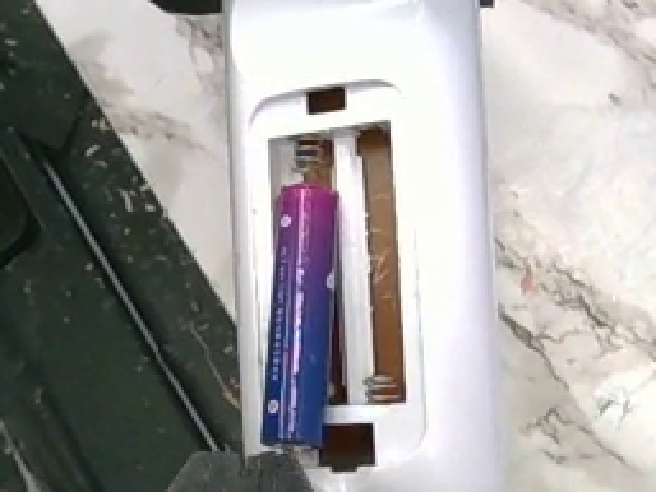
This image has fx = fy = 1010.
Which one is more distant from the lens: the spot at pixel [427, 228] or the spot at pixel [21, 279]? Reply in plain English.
The spot at pixel [21, 279] sits farther back.

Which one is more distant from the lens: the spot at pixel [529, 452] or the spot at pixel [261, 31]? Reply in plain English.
The spot at pixel [529, 452] sits farther back.

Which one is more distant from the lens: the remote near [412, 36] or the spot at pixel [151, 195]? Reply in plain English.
The spot at pixel [151, 195] sits farther back.

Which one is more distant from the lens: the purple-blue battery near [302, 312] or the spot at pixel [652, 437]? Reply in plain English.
The spot at pixel [652, 437] sits farther back.

